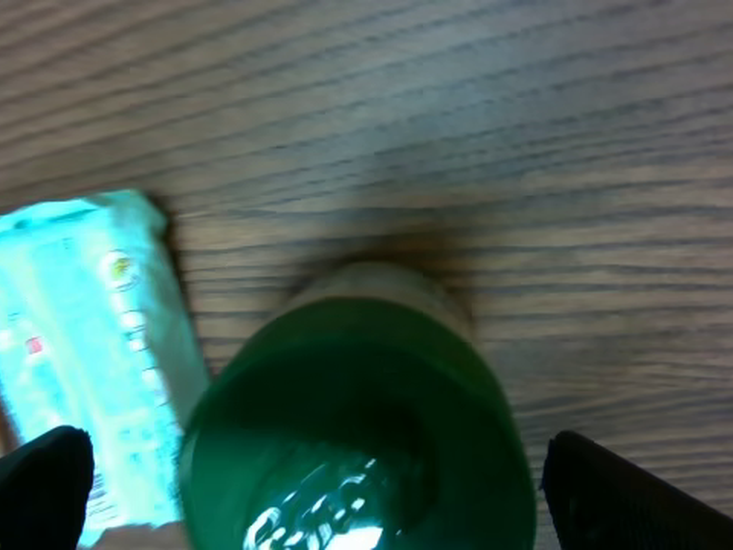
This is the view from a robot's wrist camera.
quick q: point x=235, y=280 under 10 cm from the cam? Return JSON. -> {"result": false}
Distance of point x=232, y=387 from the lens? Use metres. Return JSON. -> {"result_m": 0.086}
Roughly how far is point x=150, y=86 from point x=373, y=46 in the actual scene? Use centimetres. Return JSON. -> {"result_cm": 7.6}
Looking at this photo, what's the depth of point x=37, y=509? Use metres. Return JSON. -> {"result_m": 0.074}
